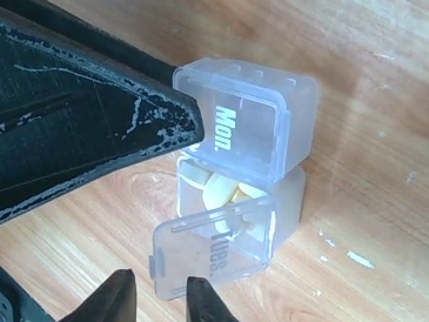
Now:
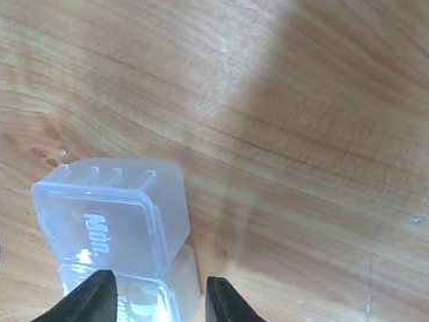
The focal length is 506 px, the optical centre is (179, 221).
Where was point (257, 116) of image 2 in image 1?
out of view
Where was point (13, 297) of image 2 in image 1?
hidden
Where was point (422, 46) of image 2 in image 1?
out of view
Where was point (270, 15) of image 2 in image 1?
out of view
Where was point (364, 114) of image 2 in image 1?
out of view
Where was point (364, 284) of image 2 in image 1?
out of view
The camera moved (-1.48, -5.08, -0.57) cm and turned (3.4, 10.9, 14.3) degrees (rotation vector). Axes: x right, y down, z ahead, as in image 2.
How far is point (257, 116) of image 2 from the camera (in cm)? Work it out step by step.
Same point in image 1: out of view, so can't triangulate
Estimated depth ≈ 12.8 cm
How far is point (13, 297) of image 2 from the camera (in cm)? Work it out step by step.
Same point in image 1: hidden, so can't triangulate
Estimated depth ≈ 22.0 cm
